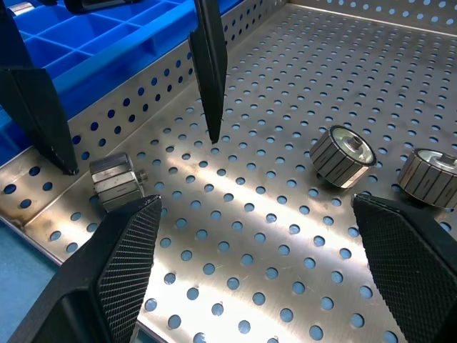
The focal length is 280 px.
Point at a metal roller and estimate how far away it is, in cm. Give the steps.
Position in the image: (341, 155)
Edges: (322, 136), (361, 176)
Apparent size = sqrt((361 - 322)^2 + (176 - 136)^2) = 56 px
Real size: about 3.4 cm
Depth = focal length * real size / apparent size = 280 * 3.4 / 56 = 17.0 cm
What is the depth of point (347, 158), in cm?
16.6
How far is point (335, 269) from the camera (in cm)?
15.4
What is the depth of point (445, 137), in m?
0.222
